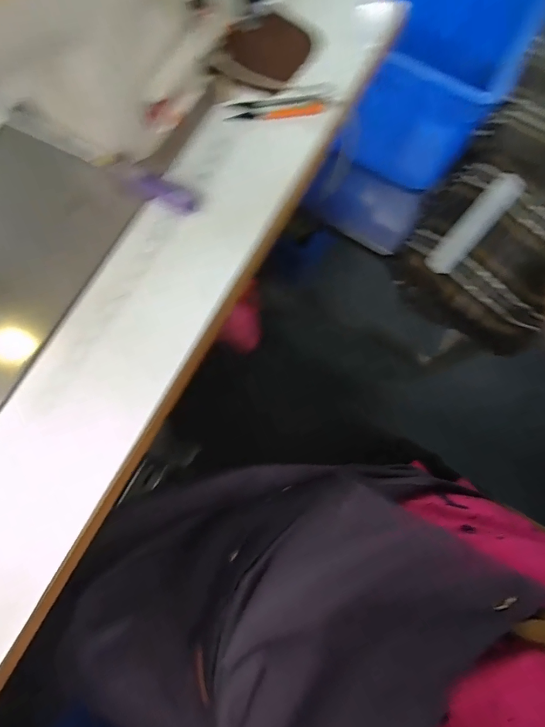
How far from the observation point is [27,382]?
0.374 metres

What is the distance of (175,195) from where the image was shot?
1.362ft

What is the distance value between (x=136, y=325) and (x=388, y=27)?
428 mm

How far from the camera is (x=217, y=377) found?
0.680 metres

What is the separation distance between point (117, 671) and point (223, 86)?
65.7 centimetres

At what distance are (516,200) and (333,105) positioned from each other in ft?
1.087

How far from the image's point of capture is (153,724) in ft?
1.468

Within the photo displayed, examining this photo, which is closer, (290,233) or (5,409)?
(5,409)

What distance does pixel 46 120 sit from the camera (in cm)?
41.8

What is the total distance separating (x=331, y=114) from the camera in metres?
0.434

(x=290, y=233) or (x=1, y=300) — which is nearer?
(x=1, y=300)

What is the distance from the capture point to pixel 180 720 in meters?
0.438

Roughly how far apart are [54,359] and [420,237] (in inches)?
20.34

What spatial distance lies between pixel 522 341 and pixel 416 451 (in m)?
0.229

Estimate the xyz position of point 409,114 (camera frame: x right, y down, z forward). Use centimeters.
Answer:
(21.0, -38.0, 62.6)

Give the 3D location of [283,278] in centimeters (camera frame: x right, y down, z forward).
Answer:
(2.5, -19.6, 96.1)

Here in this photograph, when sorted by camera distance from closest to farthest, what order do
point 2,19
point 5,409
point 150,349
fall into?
point 2,19
point 5,409
point 150,349

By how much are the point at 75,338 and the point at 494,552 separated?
0.374m

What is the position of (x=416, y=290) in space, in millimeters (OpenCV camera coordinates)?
(225, -114, 638)

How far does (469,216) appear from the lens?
59.8cm

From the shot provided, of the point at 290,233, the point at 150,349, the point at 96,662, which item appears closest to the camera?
the point at 150,349

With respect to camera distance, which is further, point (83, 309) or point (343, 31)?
point (343, 31)

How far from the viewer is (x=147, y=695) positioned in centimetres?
45.3
